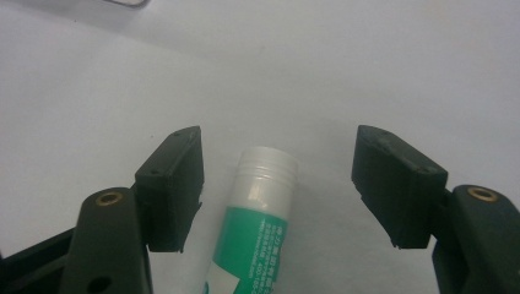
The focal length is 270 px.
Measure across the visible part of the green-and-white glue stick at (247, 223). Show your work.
True span: about 2.3 cm
Edge pixels: (225, 217), (285, 234)
Apparent span = sqrt((285 - 225)^2 + (234 - 217)^2) = 62 px
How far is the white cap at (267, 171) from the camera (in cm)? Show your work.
True span: about 2.5 cm
Edge pixels: (258, 210), (274, 148)
Apparent span = sqrt((274 - 258)^2 + (210 - 148)^2) = 64 px
Distance from the camera = focal length * true span / apparent span = 270 * 2.5 / 64 = 10.5 cm
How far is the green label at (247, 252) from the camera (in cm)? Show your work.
True span: about 2.3 cm
Edge pixels: (216, 246), (278, 258)
Apparent span = sqrt((278 - 216)^2 + (258 - 246)^2) = 63 px
Distance from the camera = focal length * true span / apparent span = 270 * 2.3 / 63 = 9.9 cm
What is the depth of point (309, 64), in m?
0.16
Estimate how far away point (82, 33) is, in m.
0.16
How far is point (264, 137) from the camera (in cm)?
13.7
